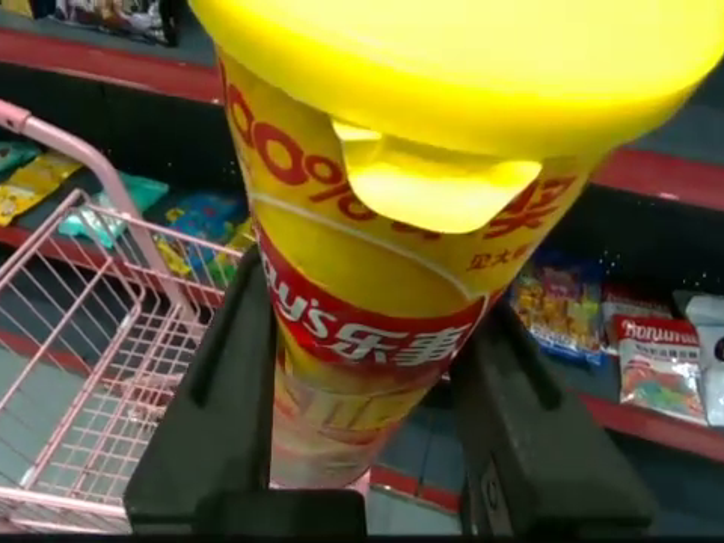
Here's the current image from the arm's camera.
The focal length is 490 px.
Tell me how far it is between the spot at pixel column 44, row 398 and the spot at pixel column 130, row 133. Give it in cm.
Approximately 74.9 cm.
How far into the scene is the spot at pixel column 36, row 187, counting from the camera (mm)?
About 1016 mm from the camera.
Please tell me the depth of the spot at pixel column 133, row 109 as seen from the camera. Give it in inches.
Somewhere near 39.3 in.
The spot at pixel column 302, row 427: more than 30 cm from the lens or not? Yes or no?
no
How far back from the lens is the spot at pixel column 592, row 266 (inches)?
That's 37.9 in.
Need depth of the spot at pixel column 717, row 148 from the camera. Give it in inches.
21.3 in.
